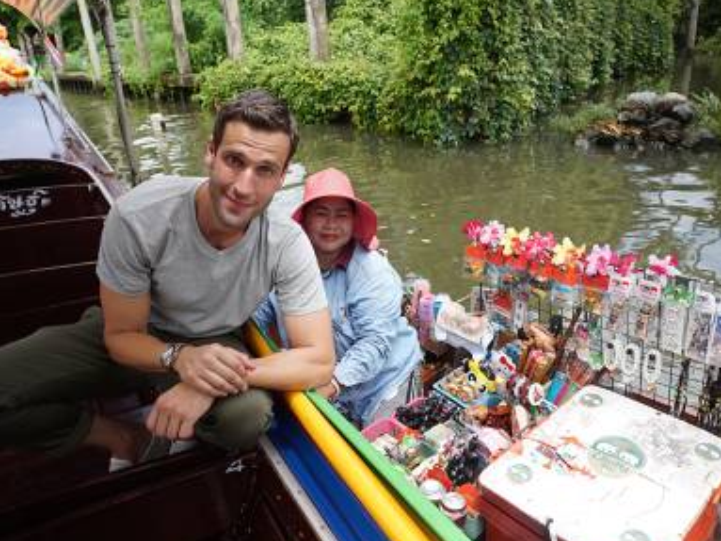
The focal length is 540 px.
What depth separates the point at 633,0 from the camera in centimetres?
1602

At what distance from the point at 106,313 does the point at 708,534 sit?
2.28 metres

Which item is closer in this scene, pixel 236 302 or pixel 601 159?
pixel 236 302

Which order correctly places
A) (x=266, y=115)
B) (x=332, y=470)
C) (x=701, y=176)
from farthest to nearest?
(x=701, y=176), (x=266, y=115), (x=332, y=470)

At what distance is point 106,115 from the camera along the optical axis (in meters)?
18.6

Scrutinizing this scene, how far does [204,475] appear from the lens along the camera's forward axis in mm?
1938

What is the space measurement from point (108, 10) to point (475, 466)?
3953 mm

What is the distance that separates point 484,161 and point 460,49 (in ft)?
6.35

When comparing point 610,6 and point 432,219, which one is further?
point 610,6

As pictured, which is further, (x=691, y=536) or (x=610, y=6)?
(x=610, y=6)

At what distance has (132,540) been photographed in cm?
194

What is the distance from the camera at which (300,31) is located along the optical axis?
15884mm

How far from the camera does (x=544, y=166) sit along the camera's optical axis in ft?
28.6

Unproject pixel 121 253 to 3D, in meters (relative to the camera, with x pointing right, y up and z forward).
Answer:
(-0.79, 0.06, 1.82)

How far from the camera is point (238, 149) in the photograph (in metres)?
1.77

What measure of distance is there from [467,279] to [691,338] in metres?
3.22

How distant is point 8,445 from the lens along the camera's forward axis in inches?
82.1

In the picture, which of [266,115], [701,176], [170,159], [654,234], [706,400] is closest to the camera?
[266,115]

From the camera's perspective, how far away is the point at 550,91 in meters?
11.6

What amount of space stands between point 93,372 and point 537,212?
621 cm

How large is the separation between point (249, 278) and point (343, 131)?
10.4m

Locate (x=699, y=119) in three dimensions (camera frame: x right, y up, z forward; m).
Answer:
(6.19, 2.76, 9.63)

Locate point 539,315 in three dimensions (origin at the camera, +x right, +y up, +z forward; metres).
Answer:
(1.12, -0.27, 3.39)
